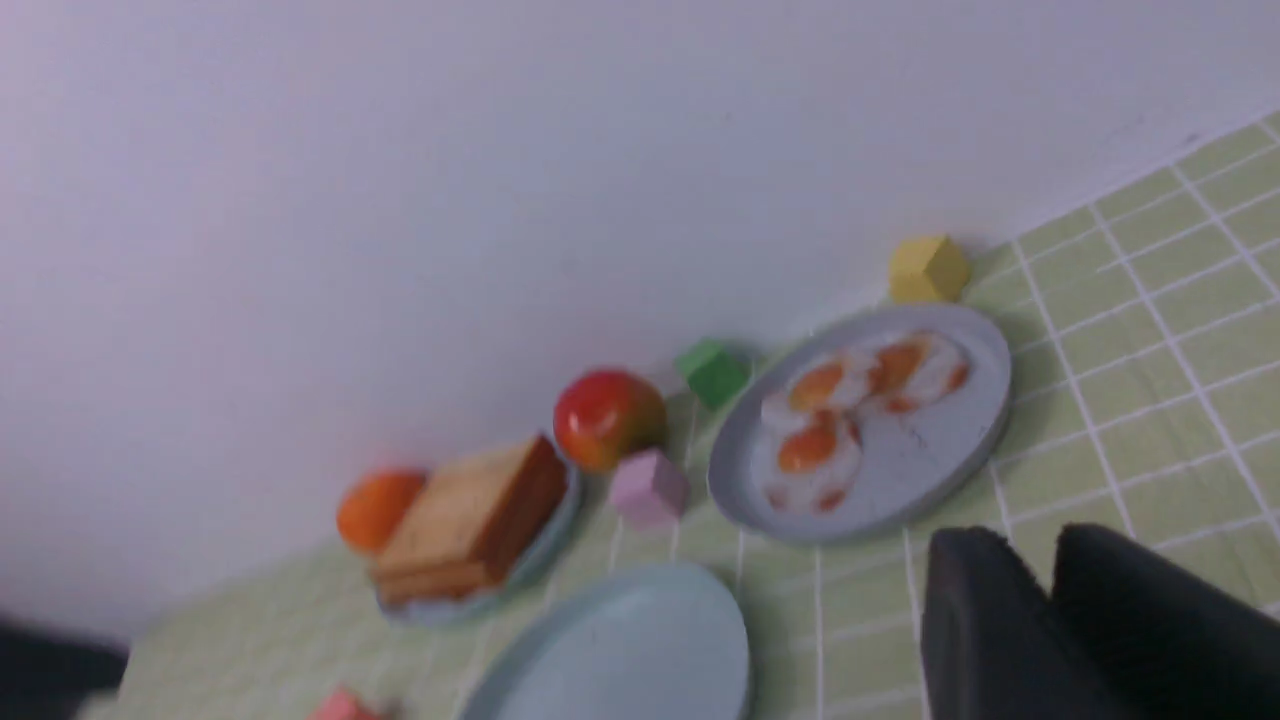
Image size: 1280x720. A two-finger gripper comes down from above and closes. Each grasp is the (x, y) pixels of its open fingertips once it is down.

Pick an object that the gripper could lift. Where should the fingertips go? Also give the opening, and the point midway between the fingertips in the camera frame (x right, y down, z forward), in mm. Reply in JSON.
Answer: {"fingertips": [[626, 548], [687, 455]], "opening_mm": 74, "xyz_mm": [-1, 80, 579]}

